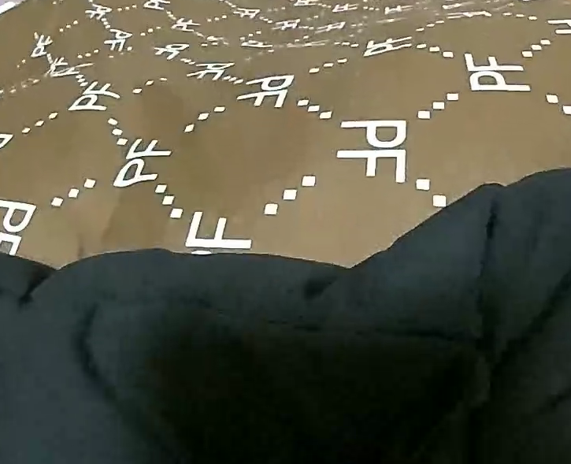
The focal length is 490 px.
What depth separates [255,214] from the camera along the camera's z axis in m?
0.168

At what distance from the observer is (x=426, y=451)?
9.7cm

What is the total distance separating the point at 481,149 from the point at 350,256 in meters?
0.066

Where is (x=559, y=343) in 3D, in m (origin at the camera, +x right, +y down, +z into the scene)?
(0.057, 0.020, 0.087)

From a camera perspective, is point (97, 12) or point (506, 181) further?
point (97, 12)

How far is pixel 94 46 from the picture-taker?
43.4 centimetres

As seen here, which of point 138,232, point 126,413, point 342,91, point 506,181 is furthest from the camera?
point 342,91

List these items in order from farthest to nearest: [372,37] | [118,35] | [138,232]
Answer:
[118,35], [372,37], [138,232]

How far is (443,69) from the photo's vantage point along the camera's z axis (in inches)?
8.04

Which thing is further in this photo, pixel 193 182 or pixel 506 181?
pixel 193 182

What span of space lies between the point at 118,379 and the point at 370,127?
13.2 centimetres

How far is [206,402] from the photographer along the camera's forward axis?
10.0cm

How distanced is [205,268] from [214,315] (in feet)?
0.049

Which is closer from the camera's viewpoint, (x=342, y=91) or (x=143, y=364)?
(x=143, y=364)

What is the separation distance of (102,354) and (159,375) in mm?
14

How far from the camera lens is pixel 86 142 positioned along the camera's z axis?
226mm

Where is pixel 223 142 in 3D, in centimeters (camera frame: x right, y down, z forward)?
(-2.6, -3.8, 20.2)

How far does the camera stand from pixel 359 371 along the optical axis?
10.1 cm

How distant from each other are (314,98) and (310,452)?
0.507 ft

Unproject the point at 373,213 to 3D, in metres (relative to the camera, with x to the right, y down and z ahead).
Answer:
(0.028, -0.006, 0.156)

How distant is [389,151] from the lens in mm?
173

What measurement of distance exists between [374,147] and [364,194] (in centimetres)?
2.4

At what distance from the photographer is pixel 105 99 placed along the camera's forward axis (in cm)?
25.5
